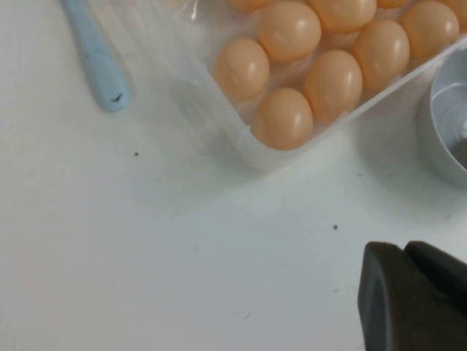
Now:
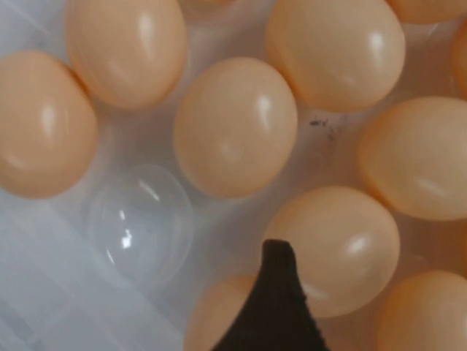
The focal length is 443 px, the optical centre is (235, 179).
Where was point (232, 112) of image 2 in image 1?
out of view
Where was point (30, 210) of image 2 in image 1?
[138, 21]
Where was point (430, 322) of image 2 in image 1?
[342, 61]
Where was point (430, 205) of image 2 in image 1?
[349, 11]
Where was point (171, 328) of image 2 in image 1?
[205, 90]
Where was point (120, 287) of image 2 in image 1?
[182, 63]
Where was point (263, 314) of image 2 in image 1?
on the gripper
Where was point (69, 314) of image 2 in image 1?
[148, 77]
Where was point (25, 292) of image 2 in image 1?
[127, 59]
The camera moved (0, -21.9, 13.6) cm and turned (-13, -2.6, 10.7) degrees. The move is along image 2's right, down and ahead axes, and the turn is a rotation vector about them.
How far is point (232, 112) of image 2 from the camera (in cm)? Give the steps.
In image 1: out of view, so can't triangulate
Depth by eye ≈ 14.6 cm
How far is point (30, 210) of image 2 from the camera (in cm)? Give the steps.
In image 1: (138, 21)
Lens distortion: small
Without the rotation = (138, 21) rotated by (13, 2.6, -10.7) degrees = (109, -79)
Shift in y = -79 − 210 = -289 px
Pixels from centre = -79 − 179 = -258 px
Depth = (focal length × move down − pixels from centre × move ahead) / shift = (443 × (-21.9) − (-258) × 13.6) / (-289) = (-9701.7 − (-3508.8)) / (-289) = -6192.9 / (-289) = 21.4 cm
